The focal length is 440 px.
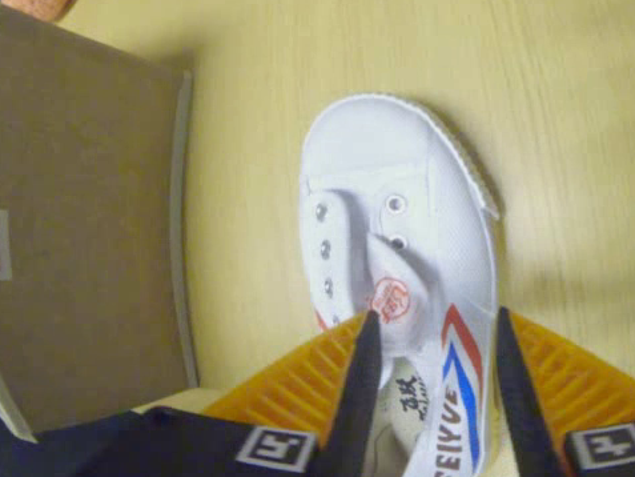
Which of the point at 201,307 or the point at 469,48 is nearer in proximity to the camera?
the point at 469,48

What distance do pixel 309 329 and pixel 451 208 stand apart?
14.1 centimetres

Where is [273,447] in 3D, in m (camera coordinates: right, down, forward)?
(-0.012, 0.049, 0.081)

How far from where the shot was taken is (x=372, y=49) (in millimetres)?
239

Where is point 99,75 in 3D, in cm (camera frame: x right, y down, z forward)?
(-14.7, -10.4, 23.6)

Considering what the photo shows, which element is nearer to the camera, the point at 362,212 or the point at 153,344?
the point at 362,212

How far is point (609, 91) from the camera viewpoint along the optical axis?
6.82 inches

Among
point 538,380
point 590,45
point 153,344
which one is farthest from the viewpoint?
point 153,344

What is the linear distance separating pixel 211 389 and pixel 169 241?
135 mm

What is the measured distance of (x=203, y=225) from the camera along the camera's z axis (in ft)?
1.027

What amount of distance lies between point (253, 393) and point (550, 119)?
198 mm

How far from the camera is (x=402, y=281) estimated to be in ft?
0.630

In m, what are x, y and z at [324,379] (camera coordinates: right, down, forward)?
(-0.001, 0.045, 0.117)

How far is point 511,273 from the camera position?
0.214m

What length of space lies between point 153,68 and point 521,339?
292 mm

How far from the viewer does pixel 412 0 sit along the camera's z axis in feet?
0.730

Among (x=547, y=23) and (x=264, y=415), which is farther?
(x=547, y=23)

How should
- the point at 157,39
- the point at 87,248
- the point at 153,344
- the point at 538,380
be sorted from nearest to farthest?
1. the point at 538,380
2. the point at 87,248
3. the point at 153,344
4. the point at 157,39

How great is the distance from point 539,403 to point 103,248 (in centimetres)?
25.7

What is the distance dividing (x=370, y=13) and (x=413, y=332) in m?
0.213

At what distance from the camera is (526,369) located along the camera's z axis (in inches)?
4.17

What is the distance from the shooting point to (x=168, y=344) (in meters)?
0.310

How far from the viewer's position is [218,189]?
0.303 metres
